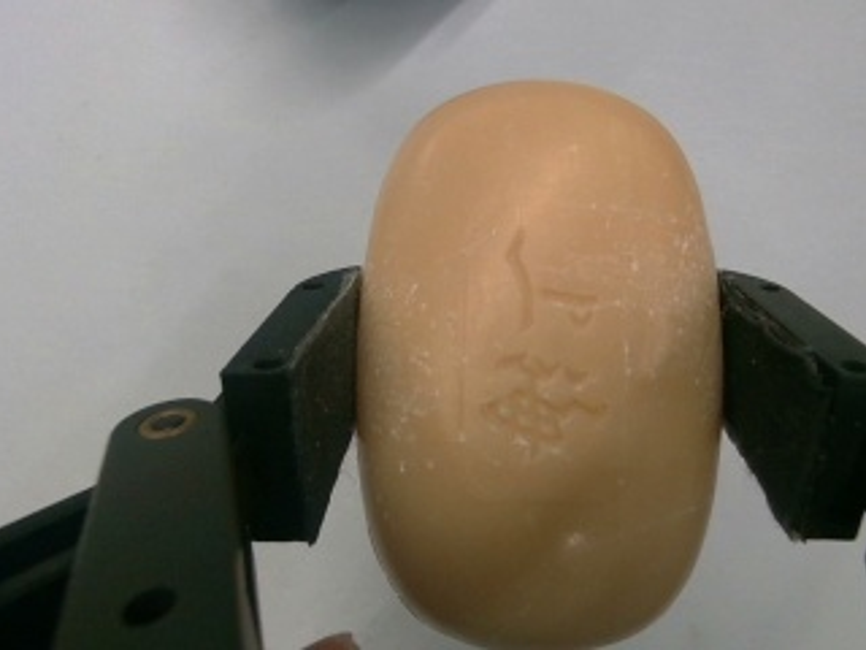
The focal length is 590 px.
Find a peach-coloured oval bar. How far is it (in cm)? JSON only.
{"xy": [539, 331], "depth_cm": 8.5}
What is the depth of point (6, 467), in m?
0.18
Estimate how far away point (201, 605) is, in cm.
4.8
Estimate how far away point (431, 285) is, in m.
0.09
